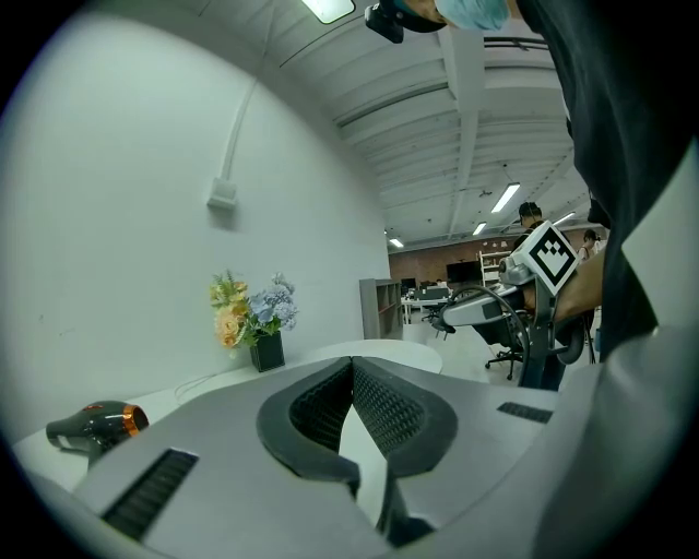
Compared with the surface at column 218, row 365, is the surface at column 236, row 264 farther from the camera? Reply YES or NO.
YES
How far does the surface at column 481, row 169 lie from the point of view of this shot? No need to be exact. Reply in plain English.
215 cm from the camera.
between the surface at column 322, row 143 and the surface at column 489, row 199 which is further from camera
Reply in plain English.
It would be the surface at column 489, row 199.
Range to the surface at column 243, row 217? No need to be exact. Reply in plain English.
I'd estimate 53 cm.
